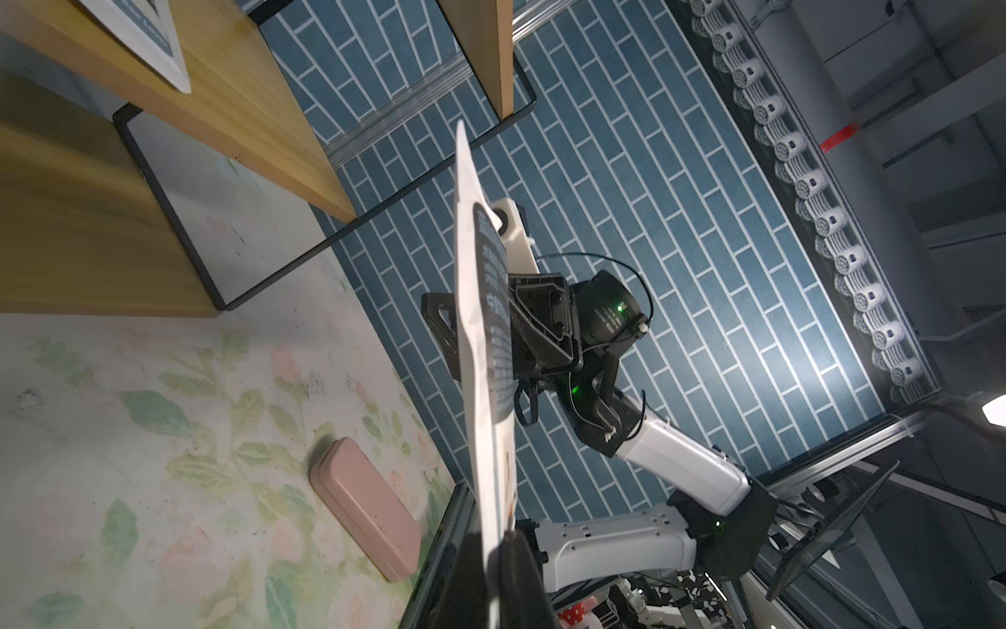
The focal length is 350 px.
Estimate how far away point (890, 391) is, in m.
0.689
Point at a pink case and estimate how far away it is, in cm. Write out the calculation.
Position in the image: (351, 486)
Edges: (325, 454), (417, 568)
Size in pixels = √((417 − 325)² + (568 − 454)²) = 146 px
Actual size ≈ 16.3 cm
Distance = focal length × actual size ÷ size in pixels = 350 × 16.3 ÷ 146 = 39.1 cm
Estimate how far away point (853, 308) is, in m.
0.687
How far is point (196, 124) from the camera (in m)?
0.168
